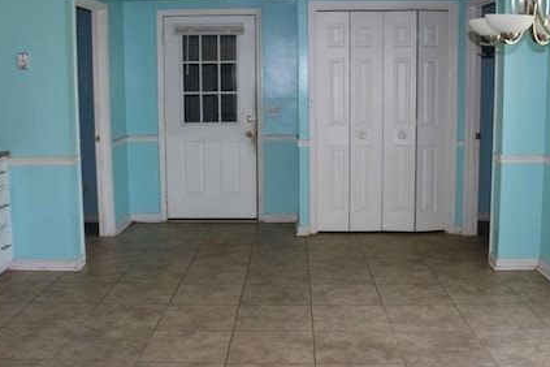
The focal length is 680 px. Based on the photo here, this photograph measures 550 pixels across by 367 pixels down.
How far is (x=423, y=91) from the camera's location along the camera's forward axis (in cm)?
592

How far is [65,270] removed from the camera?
5.15 metres

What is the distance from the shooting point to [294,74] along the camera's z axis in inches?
254

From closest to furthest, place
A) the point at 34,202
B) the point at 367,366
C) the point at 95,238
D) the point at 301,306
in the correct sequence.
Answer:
the point at 367,366 → the point at 301,306 → the point at 34,202 → the point at 95,238

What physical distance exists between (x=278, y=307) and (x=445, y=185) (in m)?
2.43

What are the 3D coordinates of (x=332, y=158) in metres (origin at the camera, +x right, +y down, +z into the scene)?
(0.51, -0.23, 6.01)

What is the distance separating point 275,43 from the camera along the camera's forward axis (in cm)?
639

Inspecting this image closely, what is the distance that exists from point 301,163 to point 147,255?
5.06ft

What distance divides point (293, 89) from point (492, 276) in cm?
262

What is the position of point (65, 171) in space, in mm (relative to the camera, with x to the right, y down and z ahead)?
(-1559, -93, 5068)

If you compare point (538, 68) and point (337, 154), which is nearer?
point (538, 68)

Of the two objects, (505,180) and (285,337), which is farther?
(505,180)

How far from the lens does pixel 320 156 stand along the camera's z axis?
19.7 ft

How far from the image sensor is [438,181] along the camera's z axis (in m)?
6.05

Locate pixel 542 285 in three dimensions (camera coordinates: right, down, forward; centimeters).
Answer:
(183, 70, 465)

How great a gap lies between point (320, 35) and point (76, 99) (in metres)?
2.14

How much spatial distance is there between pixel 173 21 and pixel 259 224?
2.11 meters

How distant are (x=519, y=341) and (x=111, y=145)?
12.5 feet

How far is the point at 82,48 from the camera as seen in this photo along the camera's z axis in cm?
630

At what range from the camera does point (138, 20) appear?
643 centimetres

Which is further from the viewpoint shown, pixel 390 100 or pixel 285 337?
pixel 390 100

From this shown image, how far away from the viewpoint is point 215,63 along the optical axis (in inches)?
255

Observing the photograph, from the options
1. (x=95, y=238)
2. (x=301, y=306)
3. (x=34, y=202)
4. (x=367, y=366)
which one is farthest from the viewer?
(x=95, y=238)
